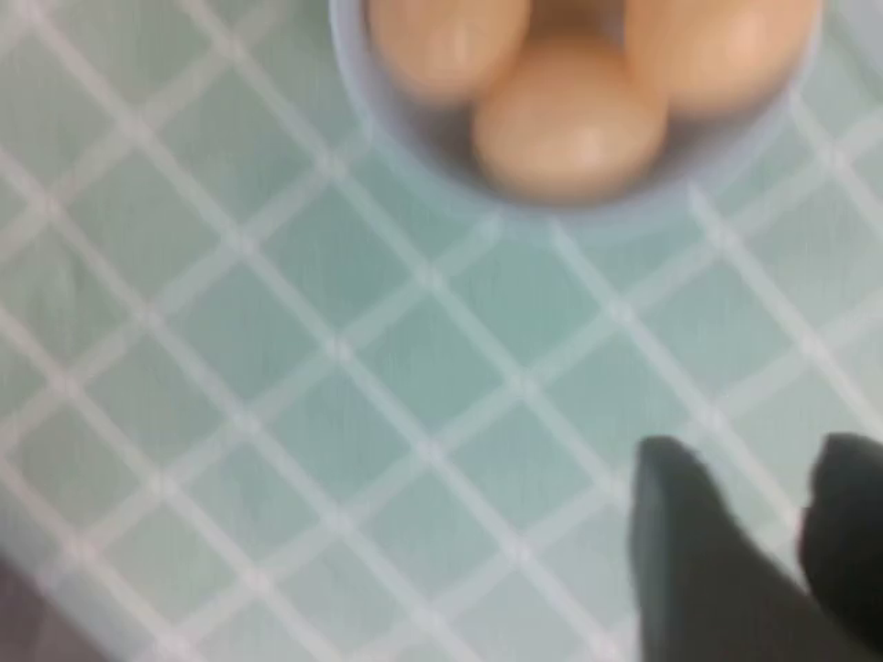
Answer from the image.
### Does the egg @ (569,130) stretch wider than 7 cm?
[A] No [B] Yes
A

### The egg @ (569,130) — depth?
[A] 40.5 cm [B] 12.5 cm [C] 22.5 cm
C

